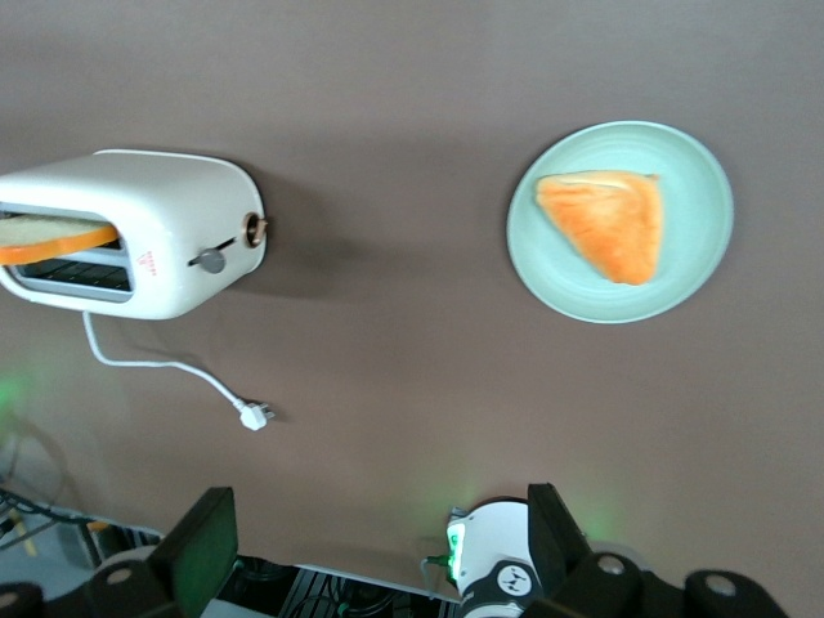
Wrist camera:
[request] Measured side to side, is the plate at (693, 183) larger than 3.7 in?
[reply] yes
